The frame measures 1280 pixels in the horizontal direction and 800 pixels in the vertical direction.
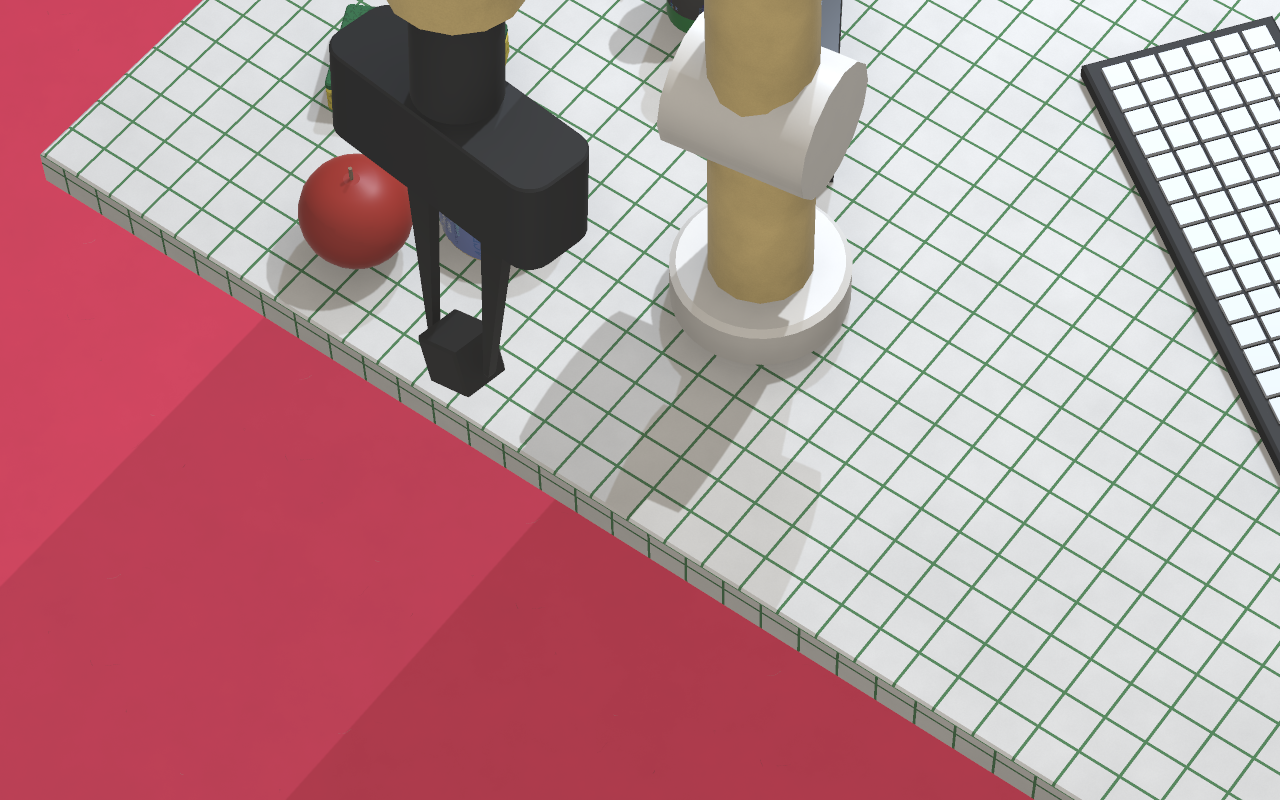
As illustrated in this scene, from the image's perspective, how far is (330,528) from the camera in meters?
3.174

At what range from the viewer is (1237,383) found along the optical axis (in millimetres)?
2163

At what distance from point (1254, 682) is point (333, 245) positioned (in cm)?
60.5

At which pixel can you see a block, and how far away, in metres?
(457,353), 1.751 metres

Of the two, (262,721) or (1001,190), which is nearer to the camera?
(1001,190)

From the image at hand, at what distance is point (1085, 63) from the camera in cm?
231.3

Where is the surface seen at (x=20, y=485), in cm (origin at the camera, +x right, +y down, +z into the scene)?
(-54.6, 7.5, 320.6)

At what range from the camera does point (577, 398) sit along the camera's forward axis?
2176 millimetres

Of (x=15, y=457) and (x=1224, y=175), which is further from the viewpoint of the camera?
(x=15, y=457)

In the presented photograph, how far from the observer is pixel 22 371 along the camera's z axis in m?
3.275

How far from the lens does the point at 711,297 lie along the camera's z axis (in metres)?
2.173

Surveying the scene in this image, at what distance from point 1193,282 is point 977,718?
1.070ft

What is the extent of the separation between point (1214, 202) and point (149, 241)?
662 millimetres

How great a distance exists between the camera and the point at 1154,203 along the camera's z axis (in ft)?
7.324

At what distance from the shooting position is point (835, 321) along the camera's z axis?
2.184m

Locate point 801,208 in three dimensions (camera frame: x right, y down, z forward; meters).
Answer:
(0.094, -0.111, 2.108)

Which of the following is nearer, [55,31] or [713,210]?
[713,210]

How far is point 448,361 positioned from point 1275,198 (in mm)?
683
